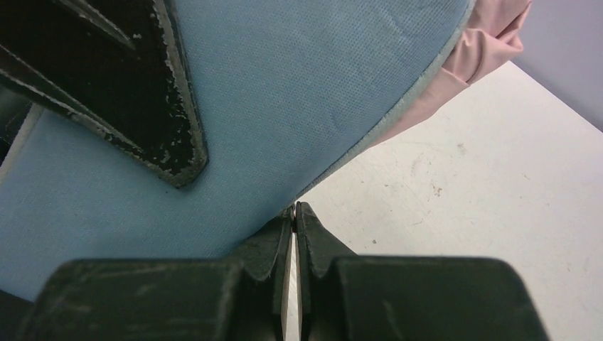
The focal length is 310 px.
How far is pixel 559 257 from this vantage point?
1.311 ft

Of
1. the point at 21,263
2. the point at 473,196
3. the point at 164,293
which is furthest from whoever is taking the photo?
the point at 473,196

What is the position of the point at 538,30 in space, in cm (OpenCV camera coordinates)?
(43.4, -25.4, 55.2)

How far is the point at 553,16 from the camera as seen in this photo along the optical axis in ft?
1.727

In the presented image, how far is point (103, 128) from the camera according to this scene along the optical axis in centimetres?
7.6

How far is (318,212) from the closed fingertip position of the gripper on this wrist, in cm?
25.7

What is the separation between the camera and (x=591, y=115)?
21.09 inches

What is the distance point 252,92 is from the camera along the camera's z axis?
7.8 centimetres

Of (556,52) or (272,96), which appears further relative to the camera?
(556,52)

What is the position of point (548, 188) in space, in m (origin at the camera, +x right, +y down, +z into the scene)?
(0.372, 0.028, 0.455)

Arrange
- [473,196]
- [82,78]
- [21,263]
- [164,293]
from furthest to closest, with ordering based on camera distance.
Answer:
1. [473,196]
2. [21,263]
3. [82,78]
4. [164,293]

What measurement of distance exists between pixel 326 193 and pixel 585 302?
0.341 metres

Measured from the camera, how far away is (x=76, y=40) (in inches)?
2.70

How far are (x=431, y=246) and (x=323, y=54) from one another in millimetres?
378

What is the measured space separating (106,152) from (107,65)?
0.087 ft

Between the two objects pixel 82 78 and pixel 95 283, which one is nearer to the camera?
pixel 95 283

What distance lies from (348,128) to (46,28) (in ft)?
0.244

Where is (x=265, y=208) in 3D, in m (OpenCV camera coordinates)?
(-0.010, 0.011, 0.092)

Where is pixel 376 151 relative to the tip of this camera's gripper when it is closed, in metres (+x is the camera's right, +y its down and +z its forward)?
(0.118, -0.046, 0.312)

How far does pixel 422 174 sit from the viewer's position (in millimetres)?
448

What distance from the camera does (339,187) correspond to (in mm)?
424

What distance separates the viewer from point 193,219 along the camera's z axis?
9.1cm

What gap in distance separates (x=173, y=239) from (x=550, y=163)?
1.914ft

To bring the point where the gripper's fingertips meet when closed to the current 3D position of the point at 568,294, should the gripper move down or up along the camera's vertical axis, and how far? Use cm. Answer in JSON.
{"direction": "down", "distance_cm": 13.5}

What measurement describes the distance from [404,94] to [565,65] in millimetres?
662

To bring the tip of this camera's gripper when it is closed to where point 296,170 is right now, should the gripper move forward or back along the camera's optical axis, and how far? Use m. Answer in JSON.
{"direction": "back", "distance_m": 0.063}

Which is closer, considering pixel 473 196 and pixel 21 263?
pixel 21 263
